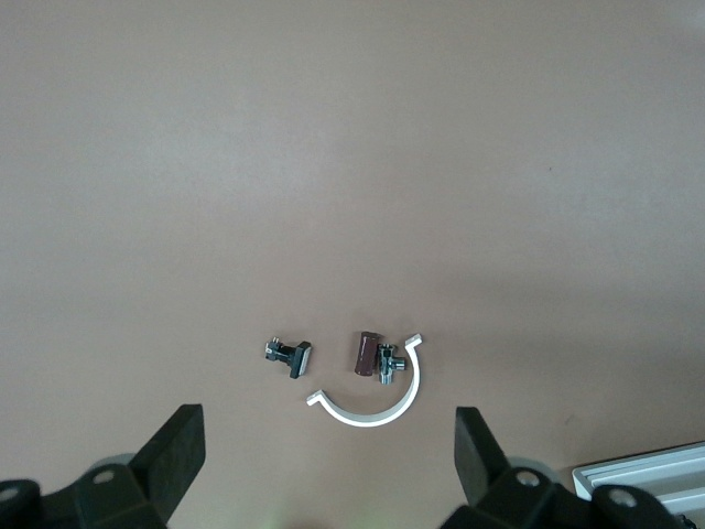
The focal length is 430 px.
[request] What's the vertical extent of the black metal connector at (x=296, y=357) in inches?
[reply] 1.1
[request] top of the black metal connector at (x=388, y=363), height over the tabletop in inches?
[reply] 0.7
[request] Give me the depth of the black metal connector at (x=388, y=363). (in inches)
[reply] 25.1
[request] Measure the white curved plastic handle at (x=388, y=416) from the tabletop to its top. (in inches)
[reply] 0.8
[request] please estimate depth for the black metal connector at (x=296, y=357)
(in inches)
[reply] 25.0
